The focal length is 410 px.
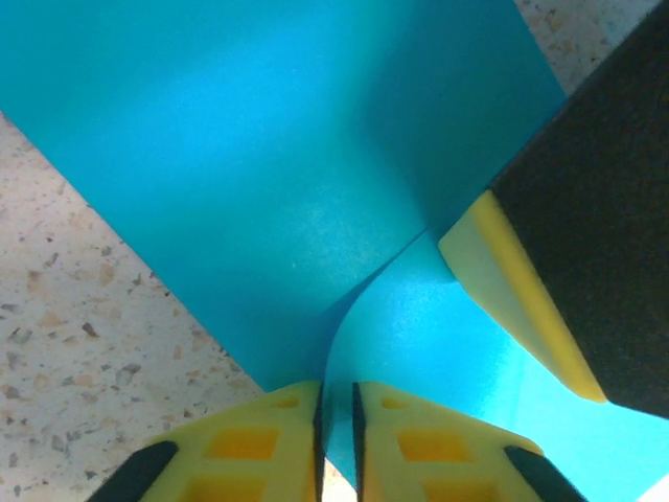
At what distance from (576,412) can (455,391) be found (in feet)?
0.115

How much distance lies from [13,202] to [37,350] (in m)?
0.030

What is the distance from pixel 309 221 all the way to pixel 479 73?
0.161ft

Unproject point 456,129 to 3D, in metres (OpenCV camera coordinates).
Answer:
(0.027, -0.027, 0.089)

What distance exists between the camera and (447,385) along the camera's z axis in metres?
0.097

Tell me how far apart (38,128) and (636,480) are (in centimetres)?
16.7

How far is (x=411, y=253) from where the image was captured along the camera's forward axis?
0.299ft

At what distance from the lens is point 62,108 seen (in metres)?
0.076

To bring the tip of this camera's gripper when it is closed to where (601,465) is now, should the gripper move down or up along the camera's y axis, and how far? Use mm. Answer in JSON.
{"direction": "down", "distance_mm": 24}

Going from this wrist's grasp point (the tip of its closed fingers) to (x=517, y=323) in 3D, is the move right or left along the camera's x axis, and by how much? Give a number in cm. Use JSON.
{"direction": "right", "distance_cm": 2.9}

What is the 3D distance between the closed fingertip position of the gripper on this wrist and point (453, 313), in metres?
0.033

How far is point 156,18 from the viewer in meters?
0.077

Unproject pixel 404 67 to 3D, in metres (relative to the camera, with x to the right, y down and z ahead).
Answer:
(0.015, -0.039, 0.086)

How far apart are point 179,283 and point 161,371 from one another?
20mm

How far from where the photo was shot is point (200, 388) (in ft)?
0.293

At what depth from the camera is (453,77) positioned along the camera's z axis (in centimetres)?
8.8

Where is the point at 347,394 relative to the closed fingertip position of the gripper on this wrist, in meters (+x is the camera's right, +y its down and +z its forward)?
(0.002, -0.001, 0.000)

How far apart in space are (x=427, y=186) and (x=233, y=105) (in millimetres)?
44

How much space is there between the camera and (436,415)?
0.233 feet

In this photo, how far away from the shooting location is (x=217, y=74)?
80mm

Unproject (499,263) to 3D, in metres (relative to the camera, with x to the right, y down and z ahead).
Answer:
(0.024, 0.002, 0.060)

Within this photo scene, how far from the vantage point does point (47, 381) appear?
0.084 metres
